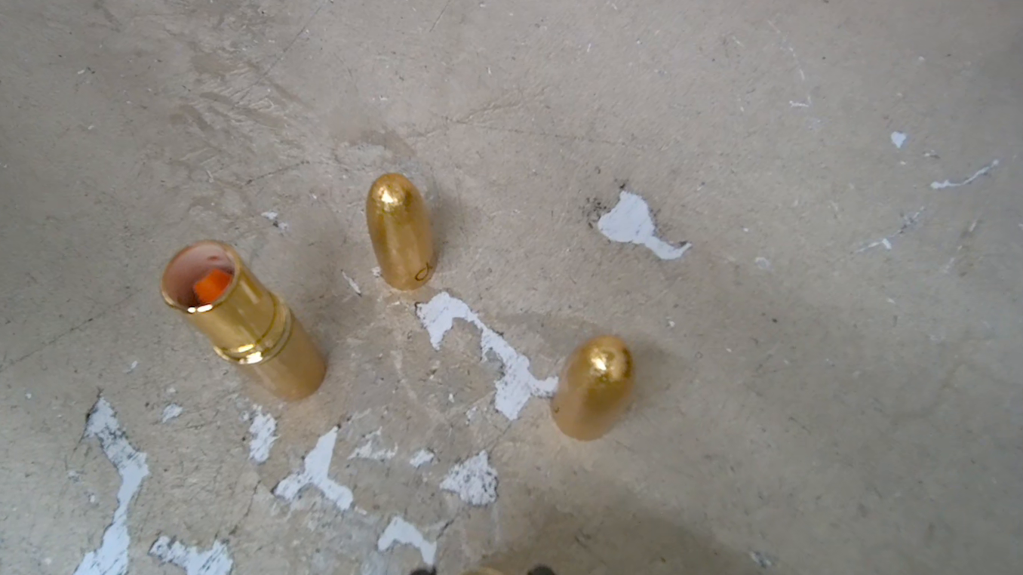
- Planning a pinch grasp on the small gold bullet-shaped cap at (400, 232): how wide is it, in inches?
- roughly 0.7 inches
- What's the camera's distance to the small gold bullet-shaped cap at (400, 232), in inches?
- roughly 5.7 inches
